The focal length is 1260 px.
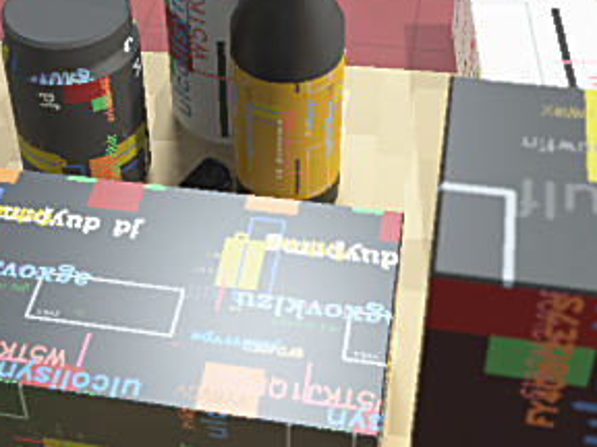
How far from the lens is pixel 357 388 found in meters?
0.43

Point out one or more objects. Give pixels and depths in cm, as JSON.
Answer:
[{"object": "box", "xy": [75, 352], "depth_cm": 43.4}, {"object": "jar", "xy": [77, 77], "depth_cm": 54.3}, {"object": "bottle", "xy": [287, 69], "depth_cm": 53.2}]

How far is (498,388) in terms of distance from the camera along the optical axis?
231mm

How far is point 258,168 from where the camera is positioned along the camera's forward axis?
1.899 feet

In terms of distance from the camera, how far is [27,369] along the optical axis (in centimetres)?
42.9

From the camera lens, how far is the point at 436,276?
0.698 ft

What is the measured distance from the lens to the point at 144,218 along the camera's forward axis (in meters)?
0.48
